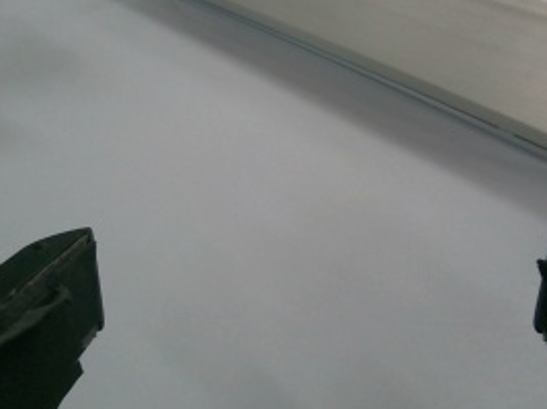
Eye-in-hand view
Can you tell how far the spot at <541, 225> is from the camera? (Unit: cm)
I'd estimate 22.6 cm.

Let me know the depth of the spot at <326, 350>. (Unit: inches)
I'd say 7.4 in.

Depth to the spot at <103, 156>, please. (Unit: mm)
I'd say 274 mm.

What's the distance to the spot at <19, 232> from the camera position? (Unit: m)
Its depth is about 0.237 m.

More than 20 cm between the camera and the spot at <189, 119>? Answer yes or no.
Yes

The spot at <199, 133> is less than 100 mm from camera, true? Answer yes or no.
No

